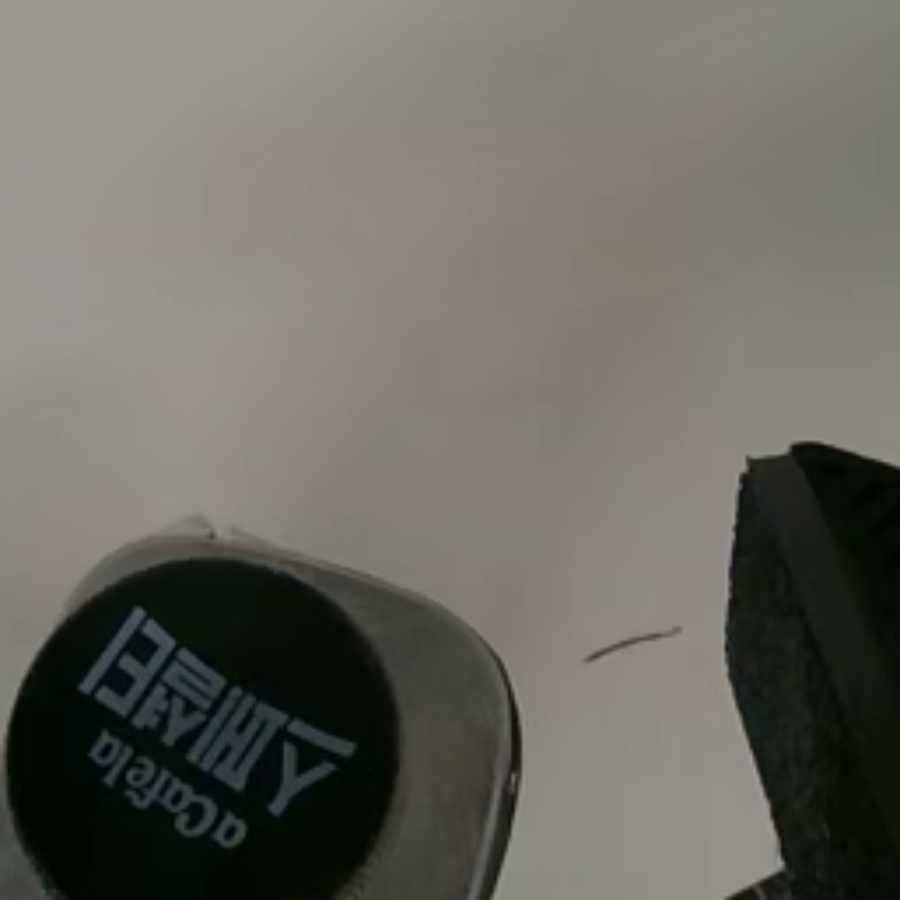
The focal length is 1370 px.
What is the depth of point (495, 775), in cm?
16.8
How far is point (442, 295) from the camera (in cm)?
33.2
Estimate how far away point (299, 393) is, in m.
0.32
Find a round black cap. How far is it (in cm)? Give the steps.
Position in the image: (204, 719)
Opposite edges: (22, 695), (384, 816)
Size in the image = sqrt((384 - 22)**2 + (816 - 695)**2) = 382 px
Physical size ~ 3.7 cm
Depth = focal length * physical size / size in the image = 1370 * 3.7 / 382 = 13.3 cm
